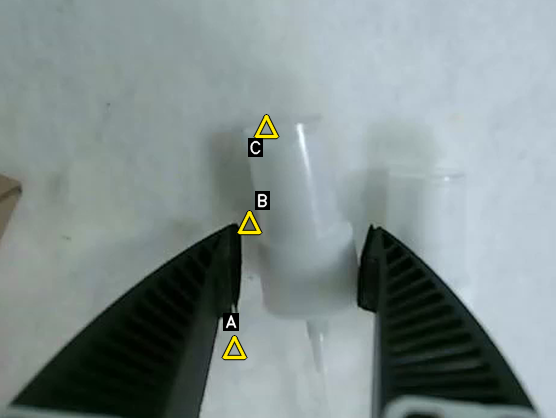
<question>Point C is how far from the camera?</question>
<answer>133 millimeters</answer>
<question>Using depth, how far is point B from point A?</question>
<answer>33 millimeters</answer>
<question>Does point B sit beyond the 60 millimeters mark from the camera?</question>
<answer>yes</answer>
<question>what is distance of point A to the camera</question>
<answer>147 millimeters</answer>
